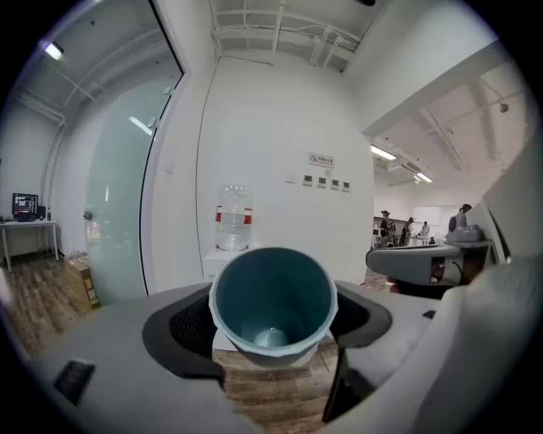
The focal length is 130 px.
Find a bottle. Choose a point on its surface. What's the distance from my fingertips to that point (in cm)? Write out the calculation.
Where the fingertips would meet: at (281, 275), depth ≈ 11.0 cm
Bottle: at (234, 208), depth ≈ 77.6 cm
Forward = object depth − fingertip depth = 77.6 − 11.0 = 66.6 cm
Right of the fingertips ≈ -24.5 cm
Down from the fingertips ≈ -10.5 cm
Straight-line distance = √(forward² + right² + down²) = √(66.6² + (-24.5)² + (-10.5)²) = 71.7 cm
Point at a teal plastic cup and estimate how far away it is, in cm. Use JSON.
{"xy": [274, 292], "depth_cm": 9.8}
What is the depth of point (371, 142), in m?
1.196
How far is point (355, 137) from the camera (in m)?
1.161
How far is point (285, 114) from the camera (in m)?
1.042
